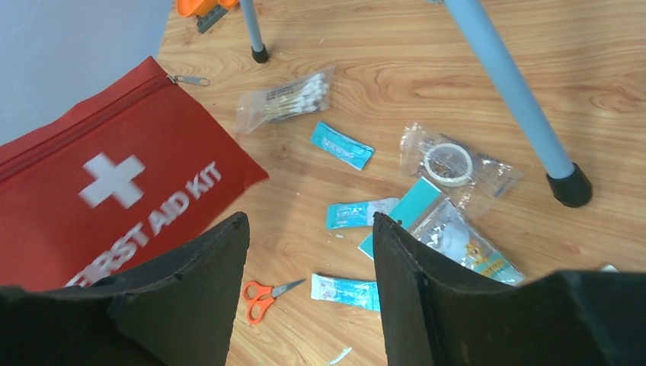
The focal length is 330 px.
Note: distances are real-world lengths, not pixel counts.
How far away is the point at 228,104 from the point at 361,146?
9.32 inches

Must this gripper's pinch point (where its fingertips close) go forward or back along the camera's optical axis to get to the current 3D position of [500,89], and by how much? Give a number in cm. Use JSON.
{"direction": "forward", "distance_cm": 2.1}

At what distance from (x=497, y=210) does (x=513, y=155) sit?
4.1cm

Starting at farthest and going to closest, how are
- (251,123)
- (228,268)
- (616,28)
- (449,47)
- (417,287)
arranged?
(251,123)
(449,47)
(616,28)
(228,268)
(417,287)

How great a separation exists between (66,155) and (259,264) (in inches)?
8.62

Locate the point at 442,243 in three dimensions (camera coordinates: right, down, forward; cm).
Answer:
(9.1, 4.6, 24.1)

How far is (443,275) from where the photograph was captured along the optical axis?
7.6 centimetres

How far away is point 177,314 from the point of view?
79 millimetres

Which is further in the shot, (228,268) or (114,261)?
(114,261)

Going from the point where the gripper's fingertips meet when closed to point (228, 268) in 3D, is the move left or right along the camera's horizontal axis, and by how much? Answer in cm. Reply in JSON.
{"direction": "left", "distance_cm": 2.7}

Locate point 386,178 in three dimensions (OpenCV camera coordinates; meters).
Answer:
(0.060, -0.002, 0.292)

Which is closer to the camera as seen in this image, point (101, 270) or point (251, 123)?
point (101, 270)

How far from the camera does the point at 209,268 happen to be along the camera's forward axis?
0.099 m

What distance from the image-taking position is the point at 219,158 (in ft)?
0.810

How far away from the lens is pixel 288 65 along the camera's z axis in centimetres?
39.7

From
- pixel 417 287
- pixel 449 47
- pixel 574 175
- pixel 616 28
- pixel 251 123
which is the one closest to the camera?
pixel 417 287

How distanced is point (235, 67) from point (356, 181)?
272 millimetres

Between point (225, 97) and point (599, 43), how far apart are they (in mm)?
407

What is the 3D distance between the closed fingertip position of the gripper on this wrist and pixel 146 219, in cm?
12.4

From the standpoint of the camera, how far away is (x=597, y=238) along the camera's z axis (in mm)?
198

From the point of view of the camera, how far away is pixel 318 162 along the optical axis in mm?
342

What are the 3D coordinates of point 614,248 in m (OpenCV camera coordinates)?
(0.176, 0.040, 0.193)

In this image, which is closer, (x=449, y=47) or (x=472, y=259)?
(x=472, y=259)

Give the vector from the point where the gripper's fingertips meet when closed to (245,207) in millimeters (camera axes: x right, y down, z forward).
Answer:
(-85, 14, 251)

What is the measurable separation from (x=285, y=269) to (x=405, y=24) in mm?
271

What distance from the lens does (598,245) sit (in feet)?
0.648

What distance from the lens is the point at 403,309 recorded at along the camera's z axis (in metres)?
0.087
